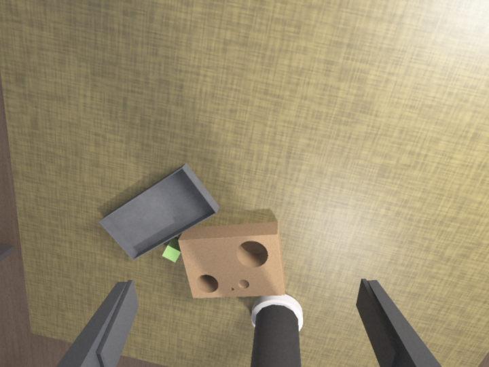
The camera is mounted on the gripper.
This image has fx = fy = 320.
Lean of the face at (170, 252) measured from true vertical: 90 degrees
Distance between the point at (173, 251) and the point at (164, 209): 6.9cm
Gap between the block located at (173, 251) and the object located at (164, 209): 0.5cm
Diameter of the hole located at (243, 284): 1.8cm
